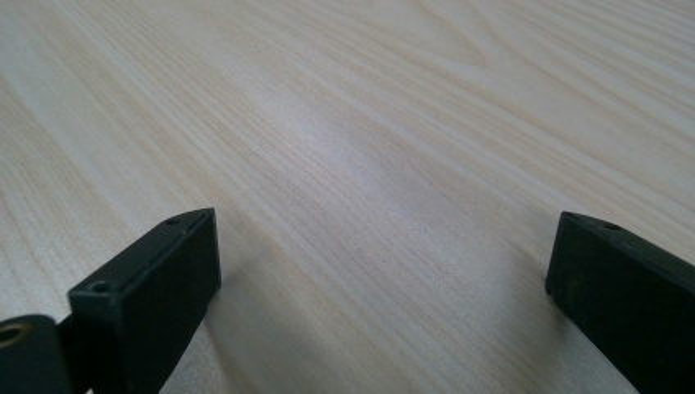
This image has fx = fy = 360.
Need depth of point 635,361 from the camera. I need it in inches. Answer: 2.6 in.
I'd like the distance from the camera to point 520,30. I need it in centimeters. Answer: 14.7 cm.
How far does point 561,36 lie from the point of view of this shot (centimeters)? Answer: 14.5 cm.
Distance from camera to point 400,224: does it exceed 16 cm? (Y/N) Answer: N.
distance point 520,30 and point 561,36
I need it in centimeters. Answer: 1.6 cm.
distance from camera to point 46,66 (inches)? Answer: 5.4 in.
